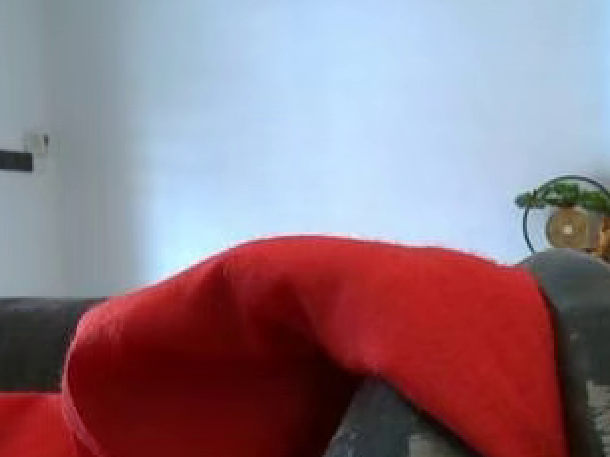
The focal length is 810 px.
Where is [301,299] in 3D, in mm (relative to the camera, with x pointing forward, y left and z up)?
(72, 0, -6)

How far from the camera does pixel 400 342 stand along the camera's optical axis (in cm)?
6.2

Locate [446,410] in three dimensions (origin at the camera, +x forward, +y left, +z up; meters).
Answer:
(0.057, -0.010, -0.013)

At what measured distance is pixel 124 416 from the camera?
0.094m

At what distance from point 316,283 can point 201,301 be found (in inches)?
0.61

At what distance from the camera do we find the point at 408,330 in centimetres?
6.2

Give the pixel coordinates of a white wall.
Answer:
(342, 56)

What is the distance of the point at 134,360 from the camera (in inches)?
3.51

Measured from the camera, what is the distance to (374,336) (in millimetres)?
63

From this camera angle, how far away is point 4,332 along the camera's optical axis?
0.950 metres

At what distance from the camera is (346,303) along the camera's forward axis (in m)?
0.068

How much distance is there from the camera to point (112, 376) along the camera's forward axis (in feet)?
0.302
